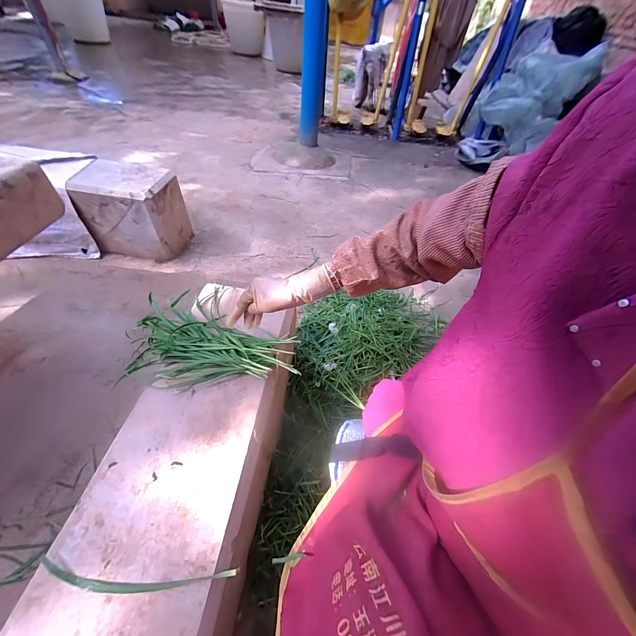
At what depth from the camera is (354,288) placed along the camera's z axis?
16.45 inches

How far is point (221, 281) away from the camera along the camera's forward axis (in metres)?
1.24

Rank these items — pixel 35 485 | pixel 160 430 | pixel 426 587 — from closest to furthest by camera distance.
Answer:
1. pixel 426 587
2. pixel 160 430
3. pixel 35 485

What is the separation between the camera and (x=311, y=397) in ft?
2.67

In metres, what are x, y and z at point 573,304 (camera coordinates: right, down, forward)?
(0.151, -0.008, 0.167)

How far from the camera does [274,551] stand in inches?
24.01

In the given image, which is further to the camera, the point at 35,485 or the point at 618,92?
the point at 35,485

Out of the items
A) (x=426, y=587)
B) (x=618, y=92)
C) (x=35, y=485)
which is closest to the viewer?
(x=618, y=92)

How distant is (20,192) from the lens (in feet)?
1.95

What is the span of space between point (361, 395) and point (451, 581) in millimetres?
540

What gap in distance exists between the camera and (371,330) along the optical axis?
90.0 cm

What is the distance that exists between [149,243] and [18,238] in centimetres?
64.0

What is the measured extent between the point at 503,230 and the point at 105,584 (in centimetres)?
61.4

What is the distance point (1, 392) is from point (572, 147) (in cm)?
122.5

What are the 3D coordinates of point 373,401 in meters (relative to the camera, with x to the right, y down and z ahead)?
(0.094, 0.142, 0.480)

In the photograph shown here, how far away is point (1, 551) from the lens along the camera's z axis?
1.932 ft

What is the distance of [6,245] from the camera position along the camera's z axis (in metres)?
0.59

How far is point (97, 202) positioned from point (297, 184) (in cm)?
132.9

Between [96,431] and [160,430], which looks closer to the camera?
[160,430]

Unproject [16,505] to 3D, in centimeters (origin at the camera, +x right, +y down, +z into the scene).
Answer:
(-68.4, 42.5, 63.8)

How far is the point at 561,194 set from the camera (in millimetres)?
171

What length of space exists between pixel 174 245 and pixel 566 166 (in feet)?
4.57
